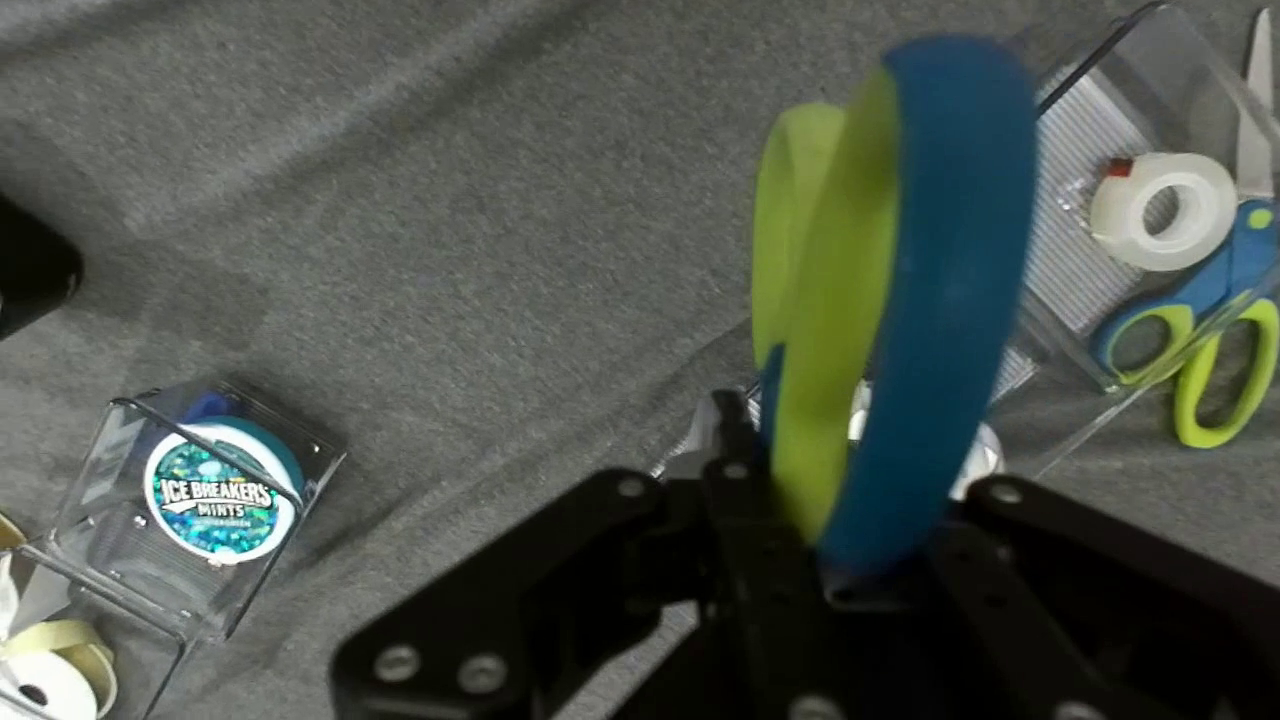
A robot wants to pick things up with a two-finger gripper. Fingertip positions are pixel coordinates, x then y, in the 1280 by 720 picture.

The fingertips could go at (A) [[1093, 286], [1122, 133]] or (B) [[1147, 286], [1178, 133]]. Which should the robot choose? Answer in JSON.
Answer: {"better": "B", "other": "slips"}

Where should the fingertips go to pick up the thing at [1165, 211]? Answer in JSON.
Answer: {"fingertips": [[1129, 288], [1184, 130]]}

